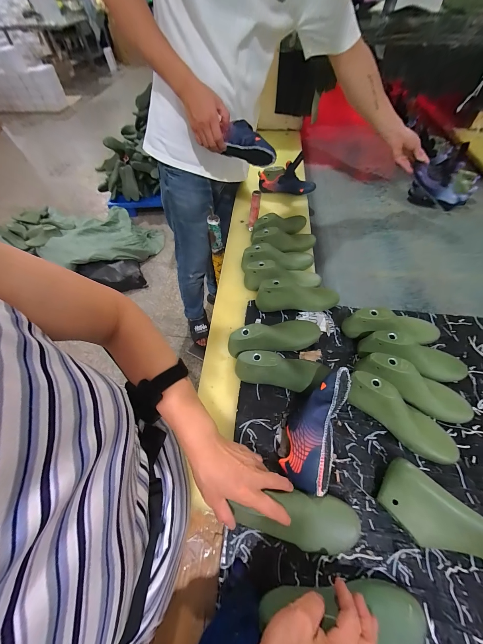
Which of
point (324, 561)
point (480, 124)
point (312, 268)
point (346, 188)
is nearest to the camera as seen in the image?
point (324, 561)

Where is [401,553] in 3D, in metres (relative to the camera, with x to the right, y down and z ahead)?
(0.234, 0.337, 0.367)

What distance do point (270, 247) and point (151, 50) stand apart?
56.6cm

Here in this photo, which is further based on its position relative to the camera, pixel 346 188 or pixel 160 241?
pixel 160 241

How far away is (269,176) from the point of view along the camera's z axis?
0.924m

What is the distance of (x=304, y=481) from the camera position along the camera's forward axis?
1.248 ft

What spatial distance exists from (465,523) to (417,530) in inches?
2.39

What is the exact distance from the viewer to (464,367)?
0.502m

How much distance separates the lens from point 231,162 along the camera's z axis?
71.9 centimetres

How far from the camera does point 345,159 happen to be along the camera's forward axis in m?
1.306

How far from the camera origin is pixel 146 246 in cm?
179.1

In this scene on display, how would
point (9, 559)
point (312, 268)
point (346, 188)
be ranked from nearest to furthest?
1. point (9, 559)
2. point (312, 268)
3. point (346, 188)

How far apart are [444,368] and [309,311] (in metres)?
0.283

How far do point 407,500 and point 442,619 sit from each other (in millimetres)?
133

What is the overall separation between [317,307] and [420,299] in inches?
14.52

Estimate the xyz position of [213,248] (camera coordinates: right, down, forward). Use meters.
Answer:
(-0.096, -0.258, 0.852)

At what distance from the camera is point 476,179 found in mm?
1002

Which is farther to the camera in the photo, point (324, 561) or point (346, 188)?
point (346, 188)

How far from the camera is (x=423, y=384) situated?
44.0 cm

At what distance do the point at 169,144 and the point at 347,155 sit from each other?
1016mm

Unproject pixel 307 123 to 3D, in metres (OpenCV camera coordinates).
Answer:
(0.344, -1.029, 1.270)

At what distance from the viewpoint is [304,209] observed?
36.36 inches

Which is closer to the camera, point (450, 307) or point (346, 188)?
point (450, 307)
